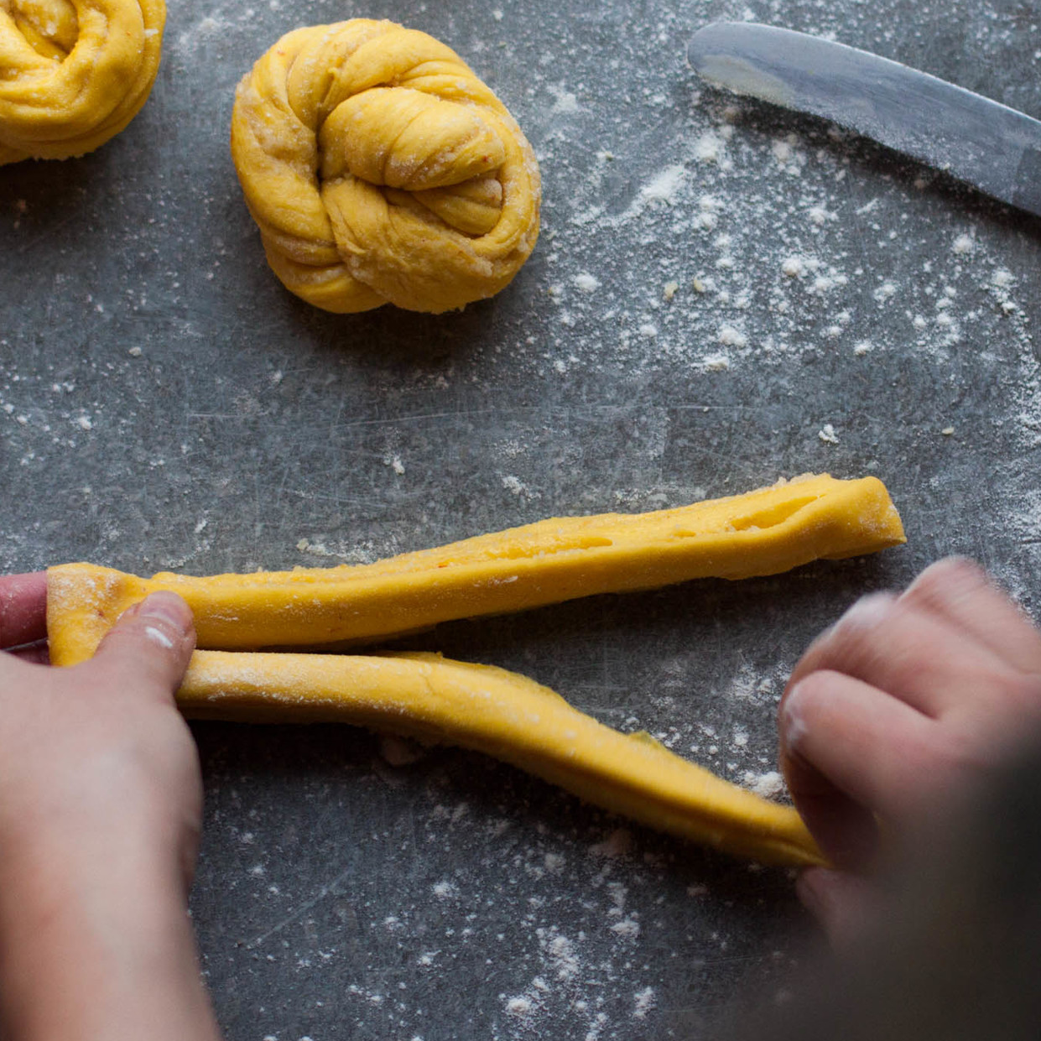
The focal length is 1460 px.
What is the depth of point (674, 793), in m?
0.378
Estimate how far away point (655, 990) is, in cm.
39.0
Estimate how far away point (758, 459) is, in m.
0.412
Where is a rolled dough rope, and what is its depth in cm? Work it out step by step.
Pixel: (496, 569)
Edge pixels: (49, 632), (898, 512)
Apparent size = sqrt((898 - 49)**2 + (632 - 512)**2) = 857 px
Physical size ~ 22.7 cm
Depth = focal length * physical size / apparent size = 1460 * 22.7 / 857 = 38.7 cm
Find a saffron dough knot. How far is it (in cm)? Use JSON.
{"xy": [2, 26], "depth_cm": 37.8}
